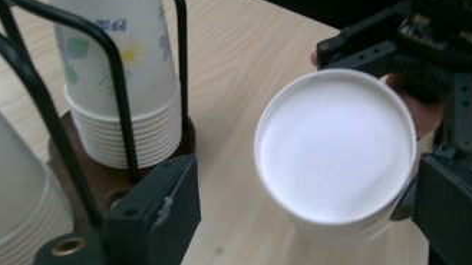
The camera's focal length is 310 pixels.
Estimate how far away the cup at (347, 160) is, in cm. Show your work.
Real size ~ 5.3 cm
Endpoints: (259, 120), (404, 186)
Size in pixels = sqrt((404 - 259)**2 + (186 - 120)**2) = 159 px
Distance from the camera = focal length * real size / size in pixels = 310 * 5.3 / 159 = 10.3 cm
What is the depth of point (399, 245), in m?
0.256
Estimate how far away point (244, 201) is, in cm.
24.9
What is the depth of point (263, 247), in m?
0.228
